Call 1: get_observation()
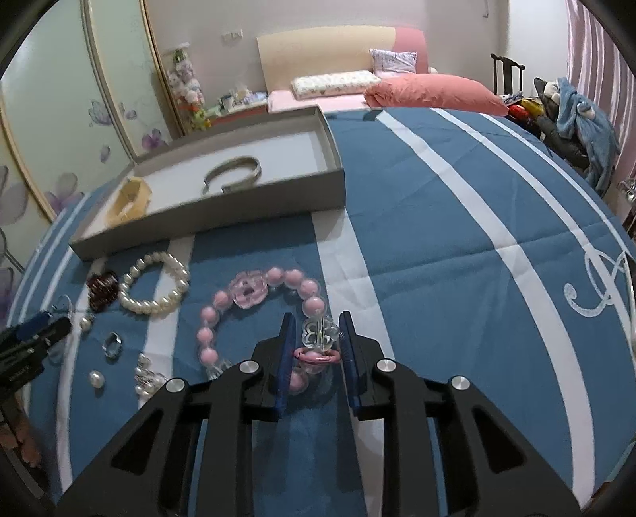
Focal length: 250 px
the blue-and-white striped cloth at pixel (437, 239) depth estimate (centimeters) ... 16.1
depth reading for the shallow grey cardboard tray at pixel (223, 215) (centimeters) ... 18.5
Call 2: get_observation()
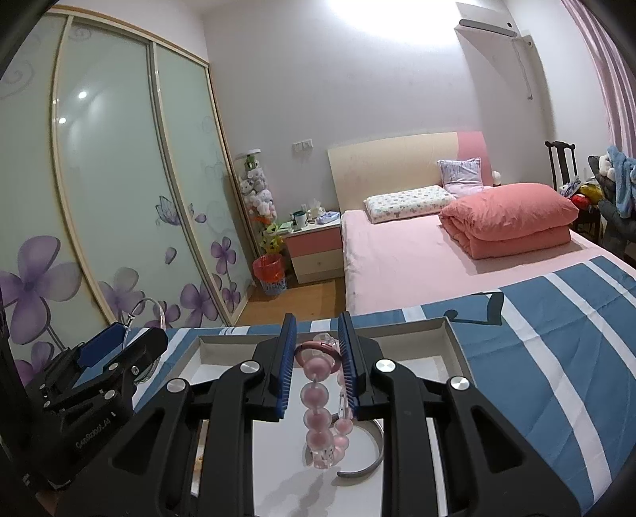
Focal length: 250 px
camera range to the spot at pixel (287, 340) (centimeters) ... 9.6
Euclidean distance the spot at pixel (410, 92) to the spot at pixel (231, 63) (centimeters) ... 168.6
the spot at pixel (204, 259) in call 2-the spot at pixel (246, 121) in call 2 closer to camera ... spot at pixel (204, 259) in call 2
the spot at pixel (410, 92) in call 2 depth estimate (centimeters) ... 167.4
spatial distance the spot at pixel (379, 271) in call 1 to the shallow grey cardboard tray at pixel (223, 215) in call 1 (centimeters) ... 12.7
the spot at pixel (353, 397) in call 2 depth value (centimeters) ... 6.7
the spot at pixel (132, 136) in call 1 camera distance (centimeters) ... 112.7
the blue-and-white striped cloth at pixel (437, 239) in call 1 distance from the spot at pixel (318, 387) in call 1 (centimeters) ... 12.5
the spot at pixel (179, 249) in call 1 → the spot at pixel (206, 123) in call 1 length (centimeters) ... 202.2
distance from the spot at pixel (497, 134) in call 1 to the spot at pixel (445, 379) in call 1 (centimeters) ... 40.4
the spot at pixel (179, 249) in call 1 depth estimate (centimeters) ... 18.8
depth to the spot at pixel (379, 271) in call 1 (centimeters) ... 15.0
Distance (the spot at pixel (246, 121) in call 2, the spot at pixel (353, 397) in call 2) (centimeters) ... 234.2
